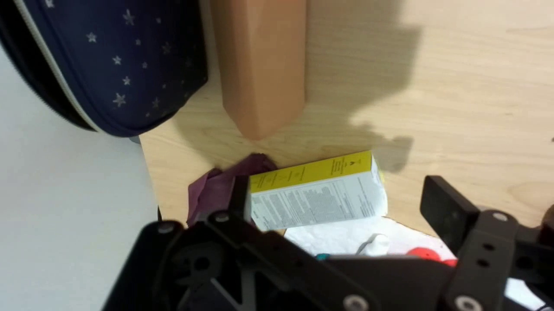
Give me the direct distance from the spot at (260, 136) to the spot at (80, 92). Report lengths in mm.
116 millimeters.
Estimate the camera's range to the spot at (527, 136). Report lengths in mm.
237 millimeters.
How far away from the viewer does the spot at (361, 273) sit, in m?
0.089 meters.
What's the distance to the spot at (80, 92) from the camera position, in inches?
7.1 inches.
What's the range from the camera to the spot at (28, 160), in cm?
101.5 centimeters.
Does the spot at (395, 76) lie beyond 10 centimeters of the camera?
Yep.
